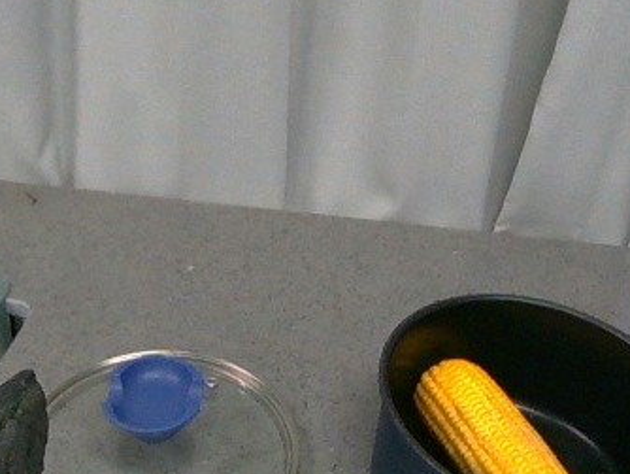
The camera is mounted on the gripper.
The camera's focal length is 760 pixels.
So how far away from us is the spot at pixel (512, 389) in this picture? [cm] About 50.1 cm
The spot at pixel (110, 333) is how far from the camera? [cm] About 55.1 cm
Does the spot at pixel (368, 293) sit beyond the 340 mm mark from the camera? Yes
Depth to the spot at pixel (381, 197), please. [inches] About 28.1 in
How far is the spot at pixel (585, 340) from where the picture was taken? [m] About 0.461 m
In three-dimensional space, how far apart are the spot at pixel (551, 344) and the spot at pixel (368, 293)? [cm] About 17.9 cm
